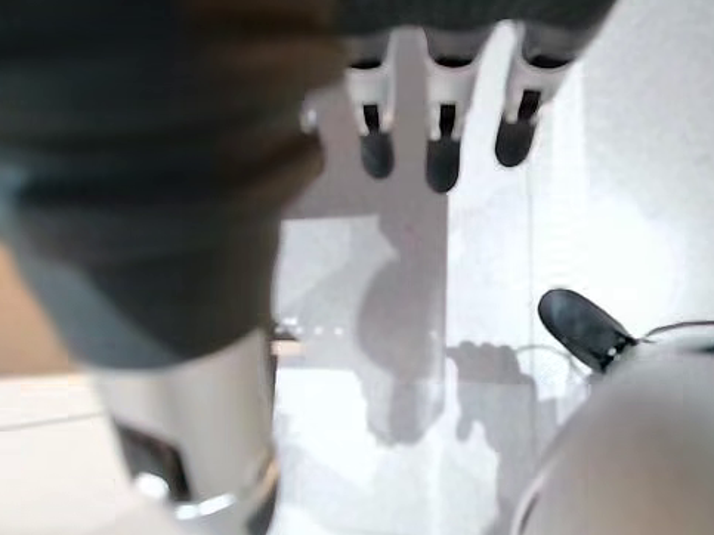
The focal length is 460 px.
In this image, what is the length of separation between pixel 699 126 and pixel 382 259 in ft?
1.44

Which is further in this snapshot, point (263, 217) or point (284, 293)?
point (284, 293)

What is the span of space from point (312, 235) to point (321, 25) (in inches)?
27.28

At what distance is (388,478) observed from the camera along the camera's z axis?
2.148 feet

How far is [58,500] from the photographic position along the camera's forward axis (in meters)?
0.42

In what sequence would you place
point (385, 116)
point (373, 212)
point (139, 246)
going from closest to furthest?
point (139, 246) → point (385, 116) → point (373, 212)

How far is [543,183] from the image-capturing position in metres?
0.63

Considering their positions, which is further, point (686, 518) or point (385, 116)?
point (385, 116)

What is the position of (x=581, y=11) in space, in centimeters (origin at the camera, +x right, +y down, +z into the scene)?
(3.7, -4.2, 7.8)

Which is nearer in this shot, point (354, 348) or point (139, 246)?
point (139, 246)

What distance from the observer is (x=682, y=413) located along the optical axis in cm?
10.9

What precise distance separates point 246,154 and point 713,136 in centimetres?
69.3

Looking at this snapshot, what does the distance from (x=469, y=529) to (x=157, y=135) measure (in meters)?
0.69

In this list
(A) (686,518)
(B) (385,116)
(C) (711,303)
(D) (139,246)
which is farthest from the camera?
(C) (711,303)

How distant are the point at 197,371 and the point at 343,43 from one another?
5.4cm

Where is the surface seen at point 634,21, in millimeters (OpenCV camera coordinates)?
(366, -324, 616)

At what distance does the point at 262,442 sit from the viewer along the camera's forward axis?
0.316ft

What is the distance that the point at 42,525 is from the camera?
400mm

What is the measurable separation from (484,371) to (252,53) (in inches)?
24.42

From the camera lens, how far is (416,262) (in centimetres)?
67.8

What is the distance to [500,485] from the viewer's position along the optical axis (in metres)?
0.60

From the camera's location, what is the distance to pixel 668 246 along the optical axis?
1.854 feet

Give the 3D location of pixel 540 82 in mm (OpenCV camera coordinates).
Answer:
(53, -53, 135)
